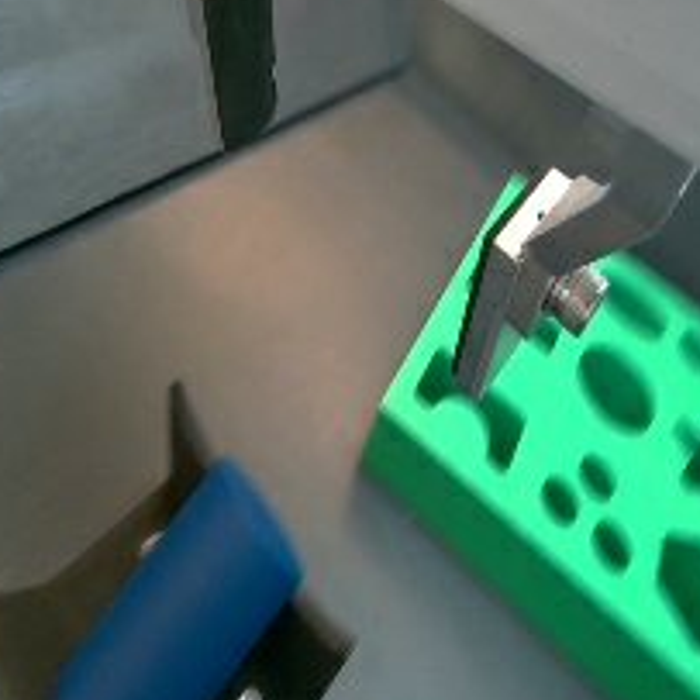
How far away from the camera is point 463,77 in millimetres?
562

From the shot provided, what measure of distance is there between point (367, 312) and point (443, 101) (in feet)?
0.869

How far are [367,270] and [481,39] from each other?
25.1 centimetres

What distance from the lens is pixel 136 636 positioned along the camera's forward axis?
0.208 meters

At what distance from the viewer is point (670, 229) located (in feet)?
1.584

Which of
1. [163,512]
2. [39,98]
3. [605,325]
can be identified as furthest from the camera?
[605,325]

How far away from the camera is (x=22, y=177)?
344mm

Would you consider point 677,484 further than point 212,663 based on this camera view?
Yes

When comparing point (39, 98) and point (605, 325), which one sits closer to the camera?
point (39, 98)

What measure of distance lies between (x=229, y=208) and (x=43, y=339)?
0.157 m

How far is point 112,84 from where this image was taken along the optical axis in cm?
38.1

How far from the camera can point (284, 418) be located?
344 millimetres

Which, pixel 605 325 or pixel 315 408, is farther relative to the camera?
pixel 605 325

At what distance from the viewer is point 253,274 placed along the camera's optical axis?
1.295 ft

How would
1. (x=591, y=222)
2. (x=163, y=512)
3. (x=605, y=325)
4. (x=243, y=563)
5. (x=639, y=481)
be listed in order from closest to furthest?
(x=591, y=222) < (x=243, y=563) < (x=163, y=512) < (x=639, y=481) < (x=605, y=325)

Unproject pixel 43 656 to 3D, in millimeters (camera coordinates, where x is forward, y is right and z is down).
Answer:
(228, -133, 100)

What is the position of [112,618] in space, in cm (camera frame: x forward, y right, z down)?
(21.6, -9.7, 8.2)

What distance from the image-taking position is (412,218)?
471 mm

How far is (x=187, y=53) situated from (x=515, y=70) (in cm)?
31.4

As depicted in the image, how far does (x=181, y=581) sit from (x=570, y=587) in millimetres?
201

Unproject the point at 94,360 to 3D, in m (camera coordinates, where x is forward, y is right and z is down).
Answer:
(0.327, -0.159, 0.005)

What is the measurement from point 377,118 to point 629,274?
0.253 m

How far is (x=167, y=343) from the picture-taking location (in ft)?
1.137
